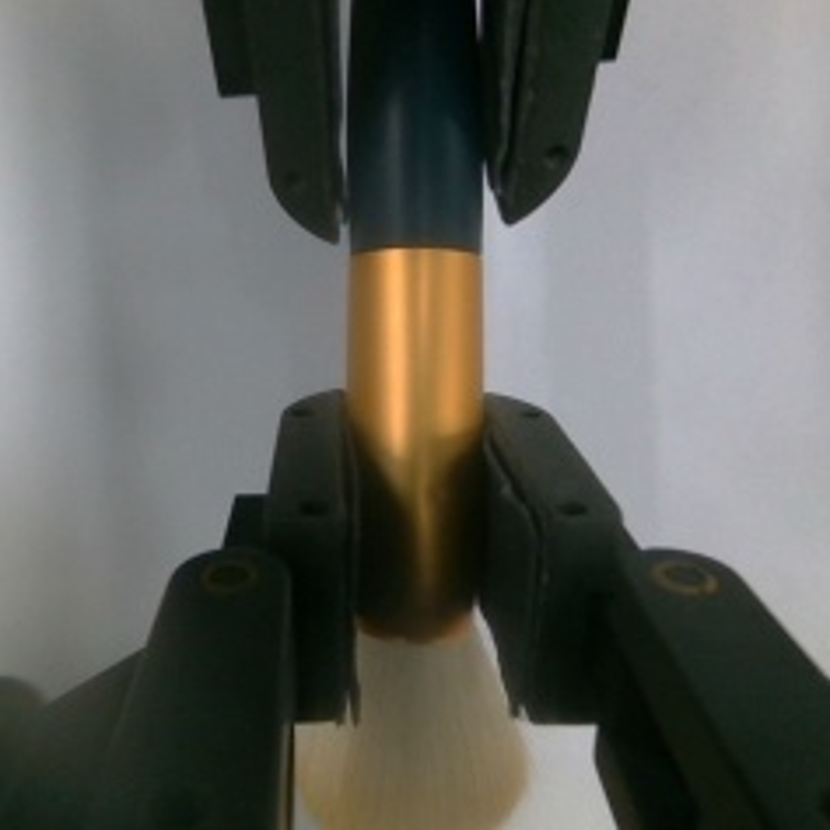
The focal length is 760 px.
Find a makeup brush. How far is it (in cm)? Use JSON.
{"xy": [418, 295], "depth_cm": 7.8}
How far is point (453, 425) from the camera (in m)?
0.080
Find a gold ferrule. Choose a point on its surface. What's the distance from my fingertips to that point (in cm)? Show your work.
Where the fingertips would meet: at (402, 453), depth: about 11.2 cm
Gold ferrule: at (411, 400), depth: about 8.0 cm
Ahead = object depth - fingertip depth = 8.0 - 11.2 = -3.2 cm
Right of the fingertips: about -0.2 cm
Down from the fingertips: about -0.7 cm
Total distance = sqrt(ahead^2 + right^2 + down^2) = sqrt((-3.2)^2 + (-0.2)^2 + (-0.7)^2) = 3.3 cm
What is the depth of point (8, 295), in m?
0.163
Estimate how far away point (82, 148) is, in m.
0.161
